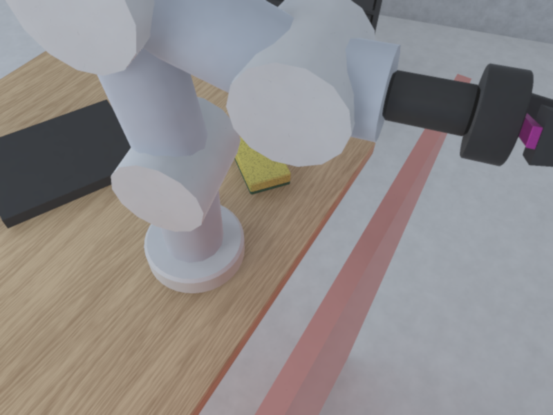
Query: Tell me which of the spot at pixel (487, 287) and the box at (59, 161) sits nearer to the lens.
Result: The box at (59, 161).
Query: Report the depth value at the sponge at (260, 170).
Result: Around 70.1cm.
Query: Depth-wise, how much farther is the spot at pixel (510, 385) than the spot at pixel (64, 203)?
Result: Around 78.3cm.
